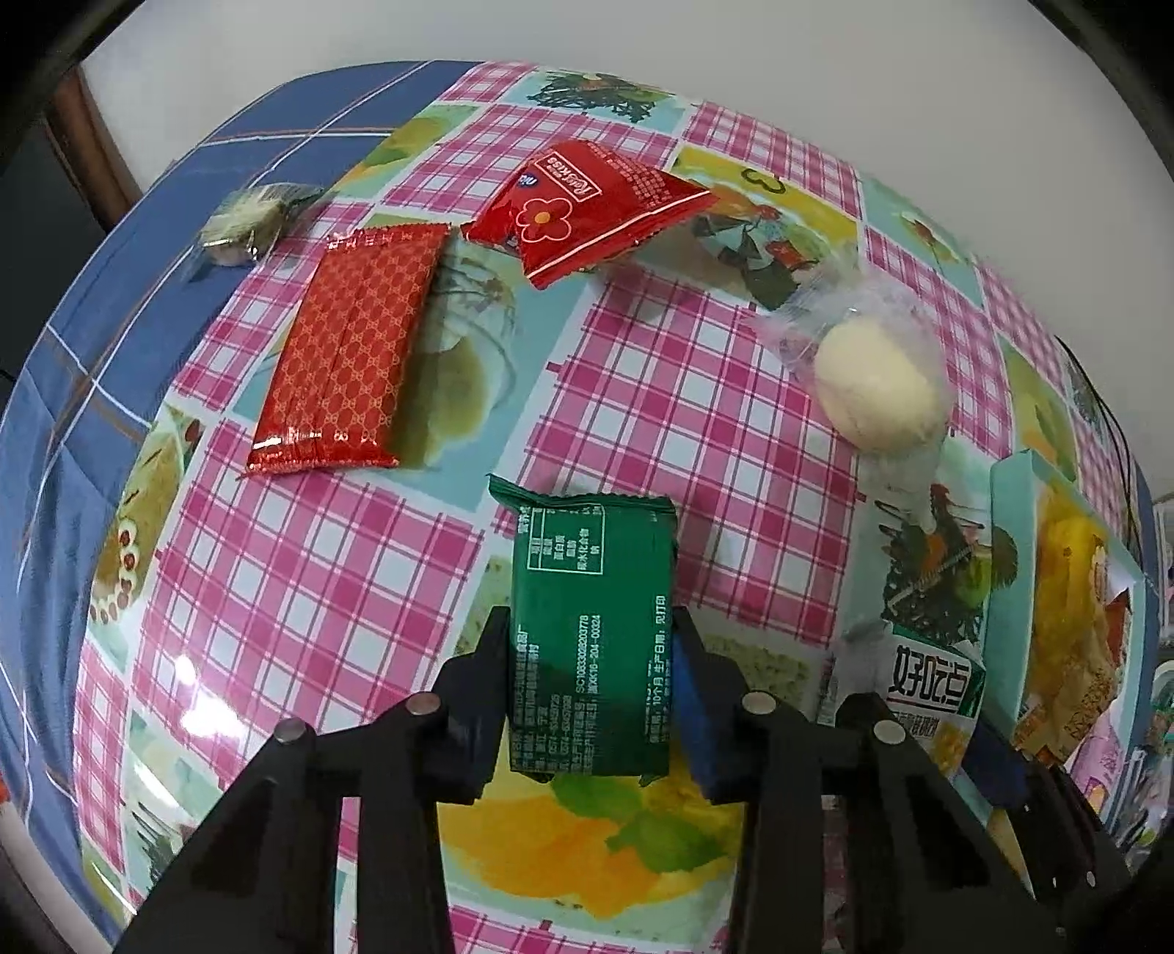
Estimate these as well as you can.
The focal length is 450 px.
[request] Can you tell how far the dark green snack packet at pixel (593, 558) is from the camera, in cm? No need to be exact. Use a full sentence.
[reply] The dark green snack packet at pixel (593, 558) sits 11 centimeters from the camera.
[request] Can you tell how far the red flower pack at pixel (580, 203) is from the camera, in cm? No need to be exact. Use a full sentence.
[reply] The red flower pack at pixel (580, 203) sits 12 centimeters from the camera.
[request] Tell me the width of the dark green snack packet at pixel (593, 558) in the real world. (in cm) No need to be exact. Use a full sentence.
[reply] The real-world width of the dark green snack packet at pixel (593, 558) is close to 4 centimeters.
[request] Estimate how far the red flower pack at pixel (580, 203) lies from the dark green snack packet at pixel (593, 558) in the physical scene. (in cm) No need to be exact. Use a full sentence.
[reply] The Euclidean distance from the dark green snack packet at pixel (593, 558) to the red flower pack at pixel (580, 203) measures 11 centimeters.
